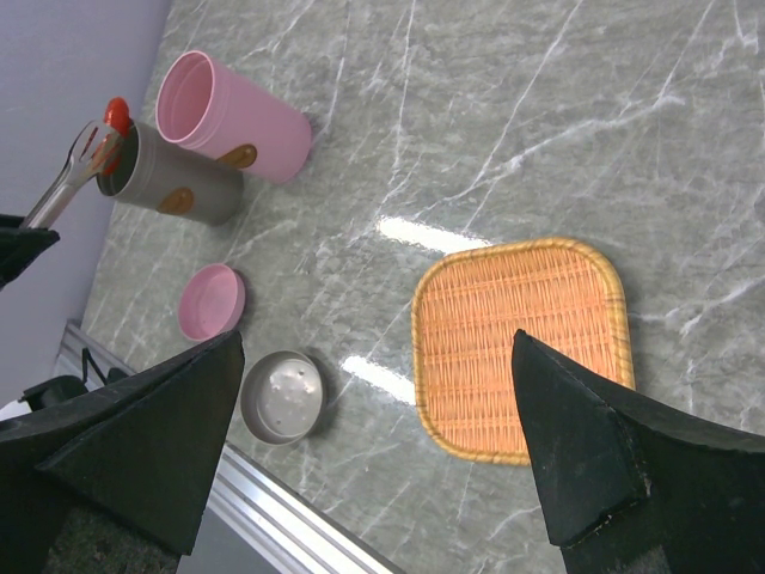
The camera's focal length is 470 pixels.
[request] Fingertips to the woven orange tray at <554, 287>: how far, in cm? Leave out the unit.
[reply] 31.4
